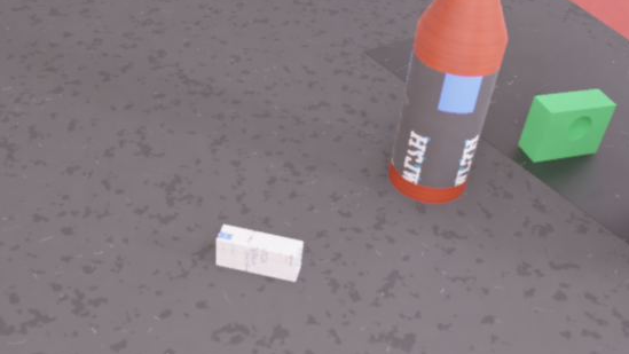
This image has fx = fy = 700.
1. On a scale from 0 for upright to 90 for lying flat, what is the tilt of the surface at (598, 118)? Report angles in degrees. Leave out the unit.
0
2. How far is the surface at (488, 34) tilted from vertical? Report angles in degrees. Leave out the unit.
26
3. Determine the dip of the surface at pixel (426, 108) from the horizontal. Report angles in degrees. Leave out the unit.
90
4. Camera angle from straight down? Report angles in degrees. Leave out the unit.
52
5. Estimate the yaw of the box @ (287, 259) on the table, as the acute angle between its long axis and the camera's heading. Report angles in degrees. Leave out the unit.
81
